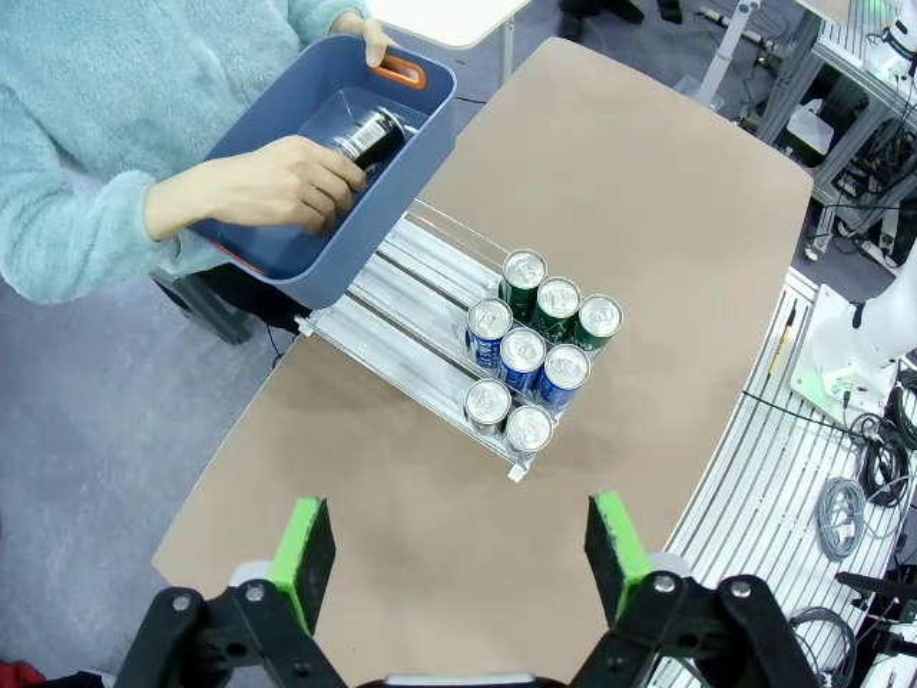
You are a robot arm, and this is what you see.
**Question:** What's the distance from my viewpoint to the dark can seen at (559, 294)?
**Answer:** 584 millimetres

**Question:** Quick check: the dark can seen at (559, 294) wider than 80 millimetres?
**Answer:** No

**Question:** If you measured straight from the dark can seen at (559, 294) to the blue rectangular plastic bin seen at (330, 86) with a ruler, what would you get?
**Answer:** 379 millimetres

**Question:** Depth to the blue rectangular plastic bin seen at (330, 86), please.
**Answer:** 567 millimetres

